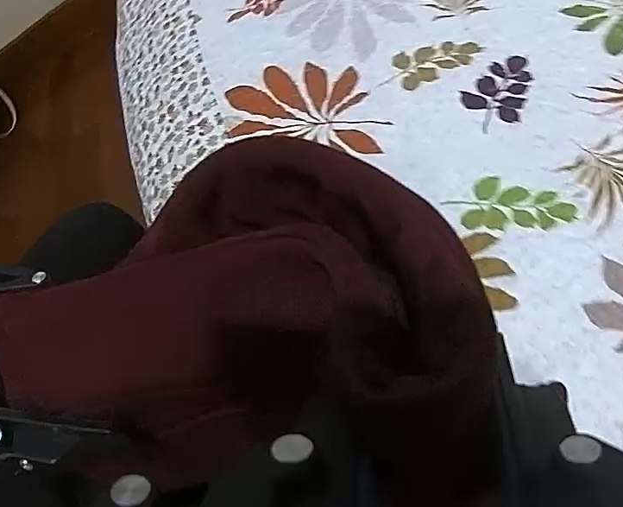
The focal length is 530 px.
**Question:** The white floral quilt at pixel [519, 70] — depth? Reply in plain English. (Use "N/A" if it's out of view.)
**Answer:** 491 millimetres.

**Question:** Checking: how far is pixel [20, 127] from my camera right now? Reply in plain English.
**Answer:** It's about 1539 millimetres away.

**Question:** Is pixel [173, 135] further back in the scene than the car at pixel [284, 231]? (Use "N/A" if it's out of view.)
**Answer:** N/A

